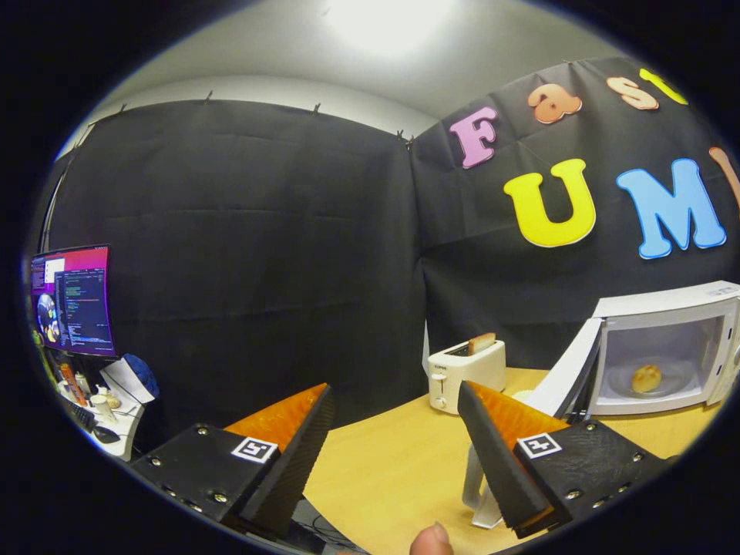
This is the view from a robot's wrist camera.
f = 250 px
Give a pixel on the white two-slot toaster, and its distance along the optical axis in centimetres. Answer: (462, 370), 45.0 centimetres
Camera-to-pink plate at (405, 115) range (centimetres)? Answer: not found
